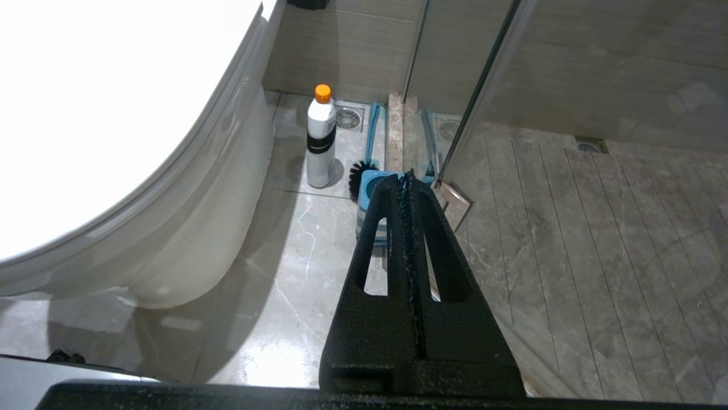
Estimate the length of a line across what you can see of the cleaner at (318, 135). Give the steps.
Actual size: about 6.1 cm
Endpoints: (307, 135), (335, 136)
Size in pixels = sqrt((335 - 307)^2 + (136 - 135)^2) = 28 px
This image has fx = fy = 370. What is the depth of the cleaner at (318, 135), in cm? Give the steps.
Distance from the camera = focal length * actual size / size in pixels = 370 * 6.1 / 28 = 80.6 cm
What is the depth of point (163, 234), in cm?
47.8
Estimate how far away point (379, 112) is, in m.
1.07
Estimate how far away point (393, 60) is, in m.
0.97
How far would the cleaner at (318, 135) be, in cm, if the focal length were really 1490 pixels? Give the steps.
Distance from the camera = focal length * actual size / size in pixels = 1490 * 6.1 / 28 = 324.6 cm
